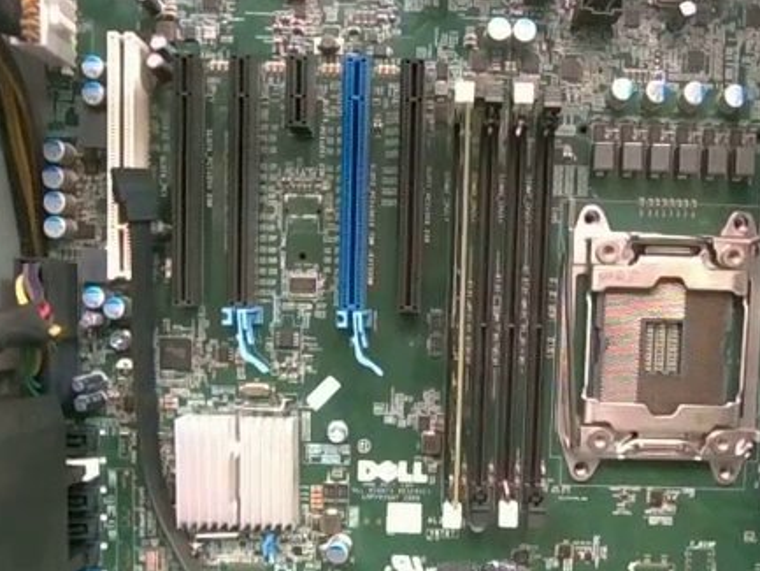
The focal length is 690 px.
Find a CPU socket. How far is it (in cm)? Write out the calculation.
Location: (660, 313)
Opposite edges: (657, 459), (663, 236)
Size in pixels = sqrt((663 - 657)^2 + (459 - 236)^2) = 223 px
Real size ≈ 8.3 cm
Distance from the camera = focal length * real size / size in pixels = 690 * 8.3 / 223 = 25.7 cm
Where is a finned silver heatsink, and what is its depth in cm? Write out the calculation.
Location: (236, 461)
Opposite edges: (177, 473), (298, 470)
Size in pixels = sqrt((298 - 177)^2 + (473 - 470)^2) = 121 px
Real size ≈ 4.5 cm
Distance from the camera = focal length * real size / size in pixels = 690 * 4.5 / 121 = 25.7 cm
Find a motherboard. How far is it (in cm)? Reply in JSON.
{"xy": [485, 317], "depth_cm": 25.8}
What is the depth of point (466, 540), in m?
0.266
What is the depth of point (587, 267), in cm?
25.6
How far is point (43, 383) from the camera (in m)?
0.238
